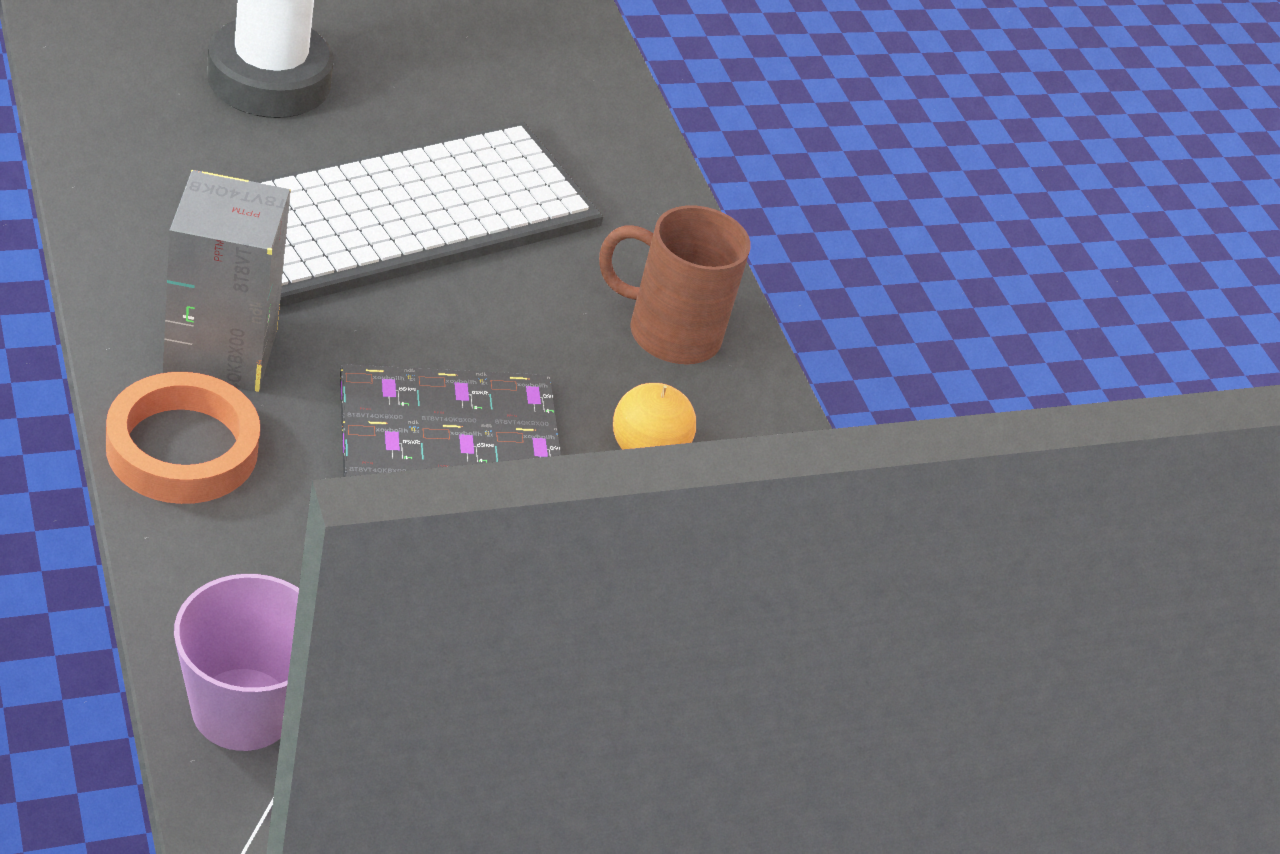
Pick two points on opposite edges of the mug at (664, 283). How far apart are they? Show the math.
Actual span ≈ 11.4 cm
Endpoints: (645, 349), (688, 206)
Span in the image = √((688 - 645)² + (349 - 206)²) = 149 px
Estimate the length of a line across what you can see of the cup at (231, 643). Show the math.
Actual span ≈ 10.4 cm
Endpoints: (219, 745), (240, 574)
Span in the image = √((240 - 219)² + (745 - 574)²) = 172 px
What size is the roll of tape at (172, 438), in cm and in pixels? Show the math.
Actual span ≈ 10.1 cm
Endpoints: (106, 438), (258, 438)
Span in the image = 258 - 106 = 152 px
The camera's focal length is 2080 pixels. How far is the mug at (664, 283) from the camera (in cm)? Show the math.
Depth = focal length × actual span / span in the image = 2080 × 11.4 / 149 = 159.1 cm
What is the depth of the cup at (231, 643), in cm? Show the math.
Depth = focal length × actual span / span in the image = 2080 × 10.4 / 172 = 125.8 cm
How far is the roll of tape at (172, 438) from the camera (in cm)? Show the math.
Depth = focal length × actual span / span in the image = 2080 × 10.1 / 152 = 138.2 cm
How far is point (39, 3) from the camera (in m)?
1.760
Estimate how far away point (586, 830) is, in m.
0.826
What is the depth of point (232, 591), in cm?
127.2
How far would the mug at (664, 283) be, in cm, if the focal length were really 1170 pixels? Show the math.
Depth = focal length × actual span / span in the image = 1170 × 11.4 / 149 = 89.5 cm
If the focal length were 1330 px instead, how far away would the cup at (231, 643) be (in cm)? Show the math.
Depth = focal length × actual span / span in the image = 1330 × 10.4 / 172 = 80.4 cm
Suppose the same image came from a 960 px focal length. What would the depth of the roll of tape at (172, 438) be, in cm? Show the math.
Depth = focal length × actual span / span in the image = 960 × 10.1 / 152 = 63.8 cm
